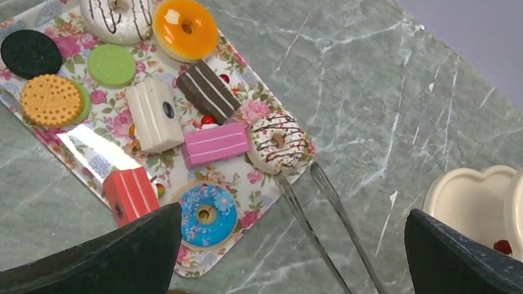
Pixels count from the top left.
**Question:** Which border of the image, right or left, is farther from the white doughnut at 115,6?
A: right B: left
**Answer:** A

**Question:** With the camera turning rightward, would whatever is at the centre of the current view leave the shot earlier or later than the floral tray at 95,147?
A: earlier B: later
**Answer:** B

